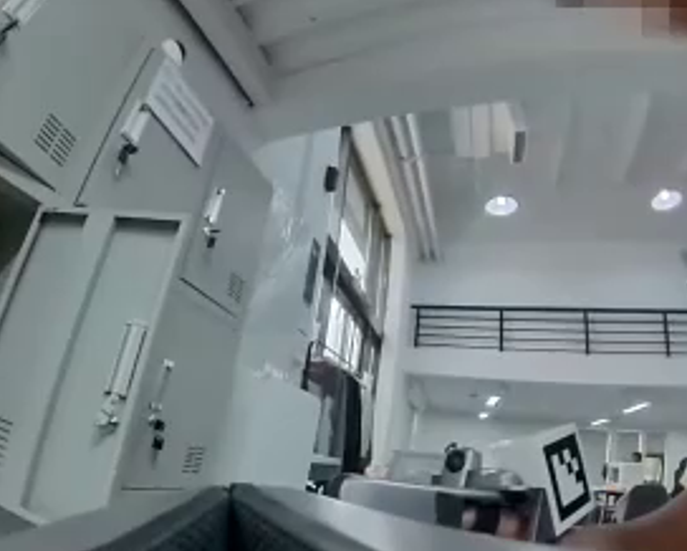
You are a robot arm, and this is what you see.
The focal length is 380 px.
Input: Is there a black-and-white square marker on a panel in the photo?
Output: Yes, at the lower right.
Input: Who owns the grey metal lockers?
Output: The photo doesn't show who owns them, so I can't tell.
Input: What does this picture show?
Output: It shows a tilted, low view of a bright indoor room with grey metal lockers on the left, windows beside them, and an upper level with a black railing in the background.
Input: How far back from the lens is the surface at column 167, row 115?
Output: 72.4 centimetres
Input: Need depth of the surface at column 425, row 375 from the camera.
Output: 636.8 centimetres
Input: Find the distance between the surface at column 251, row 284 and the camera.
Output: 104.9 centimetres
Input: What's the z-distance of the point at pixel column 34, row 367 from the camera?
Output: 36.5 centimetres
